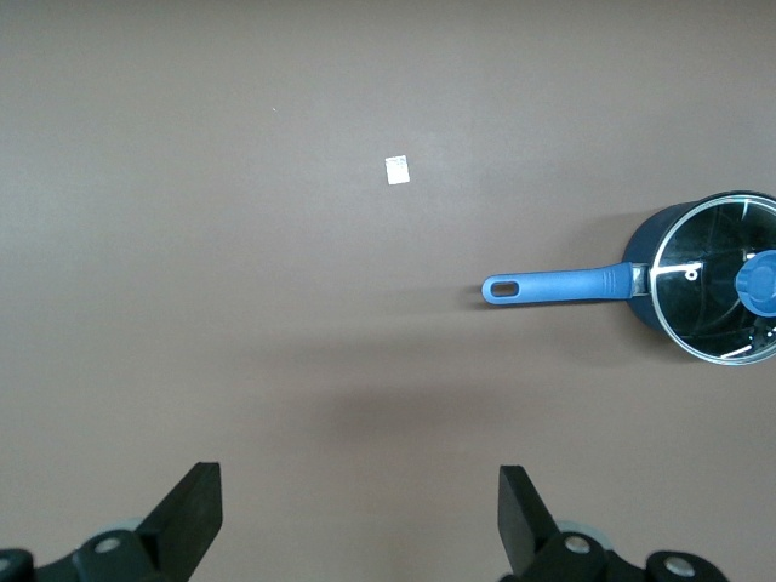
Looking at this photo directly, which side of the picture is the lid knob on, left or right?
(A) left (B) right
B
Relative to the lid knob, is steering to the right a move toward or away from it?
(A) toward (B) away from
A
